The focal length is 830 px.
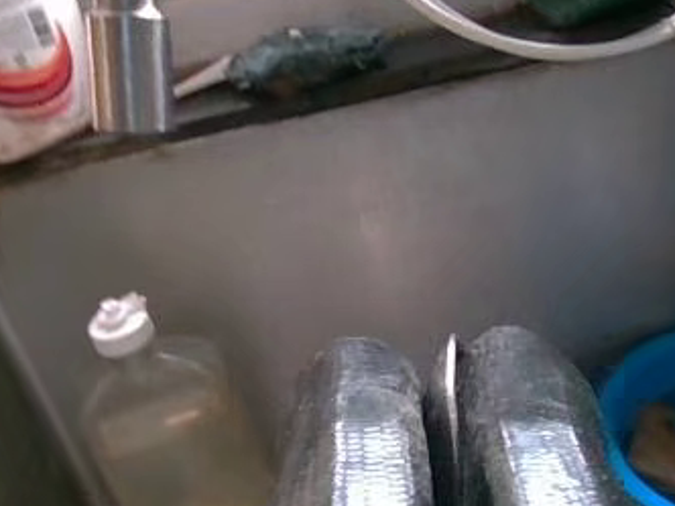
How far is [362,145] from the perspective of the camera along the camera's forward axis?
0.393 meters

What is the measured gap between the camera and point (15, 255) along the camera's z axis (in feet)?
1.321

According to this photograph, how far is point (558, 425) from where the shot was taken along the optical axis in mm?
68

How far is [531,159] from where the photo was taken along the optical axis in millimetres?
401

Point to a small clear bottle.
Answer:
(161, 454)

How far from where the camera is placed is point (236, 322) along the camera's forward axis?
42.7cm

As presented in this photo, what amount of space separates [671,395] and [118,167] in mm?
310

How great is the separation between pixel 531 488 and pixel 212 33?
1.273 feet

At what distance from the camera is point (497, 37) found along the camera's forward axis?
1.165 feet

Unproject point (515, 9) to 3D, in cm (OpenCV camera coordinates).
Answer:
(8.8, -12.0, 40.3)

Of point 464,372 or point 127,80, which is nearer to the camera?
point 464,372

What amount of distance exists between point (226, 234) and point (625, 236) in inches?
8.19

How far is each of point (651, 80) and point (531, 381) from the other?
1.156ft

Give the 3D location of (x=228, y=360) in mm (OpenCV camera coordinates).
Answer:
(-59, 58, 435)

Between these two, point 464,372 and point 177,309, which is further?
point 177,309

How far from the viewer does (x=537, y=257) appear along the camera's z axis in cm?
42.3

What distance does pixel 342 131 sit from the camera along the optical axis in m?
0.389

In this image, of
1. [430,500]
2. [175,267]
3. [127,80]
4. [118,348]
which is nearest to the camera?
[430,500]
